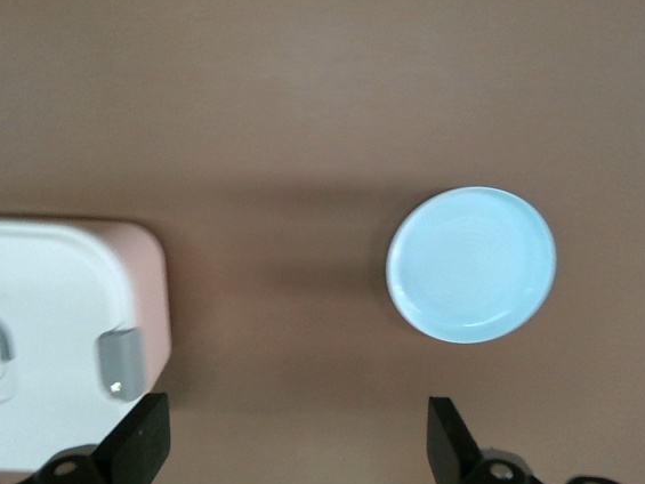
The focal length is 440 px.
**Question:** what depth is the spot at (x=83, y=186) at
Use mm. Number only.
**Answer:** 507

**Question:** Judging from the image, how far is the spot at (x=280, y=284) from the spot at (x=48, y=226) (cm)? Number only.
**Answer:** 24.4

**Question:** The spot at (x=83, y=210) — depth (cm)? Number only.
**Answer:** 51.5

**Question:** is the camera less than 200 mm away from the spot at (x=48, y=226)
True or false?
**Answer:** false

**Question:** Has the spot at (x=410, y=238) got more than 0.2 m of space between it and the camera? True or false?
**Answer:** true

